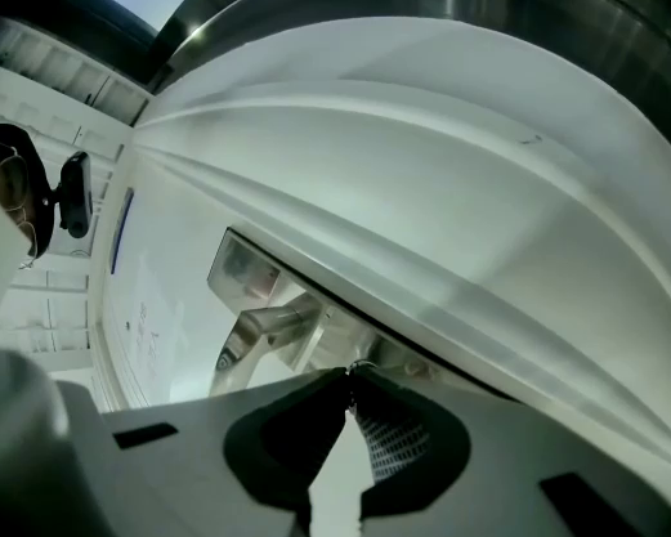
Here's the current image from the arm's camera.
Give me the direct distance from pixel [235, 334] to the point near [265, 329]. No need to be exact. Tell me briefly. Around 18 mm, point to point.
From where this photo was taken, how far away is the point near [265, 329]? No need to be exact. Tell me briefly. That's 107 mm.
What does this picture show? A wide-angle close-up from a gripper with black-tipped jaws, facing a pale ridged surface with a shiny rectangular panel, and a person wearing glasses partly visible at the left edge.
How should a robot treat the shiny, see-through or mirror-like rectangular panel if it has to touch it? Touch it gently with light pressure, since a glossy panel may scratch or crack.
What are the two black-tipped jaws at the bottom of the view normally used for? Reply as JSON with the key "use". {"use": "gripping and holding objects"}
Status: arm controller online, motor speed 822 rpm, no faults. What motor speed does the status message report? 822 rpm
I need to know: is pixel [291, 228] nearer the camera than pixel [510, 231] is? No
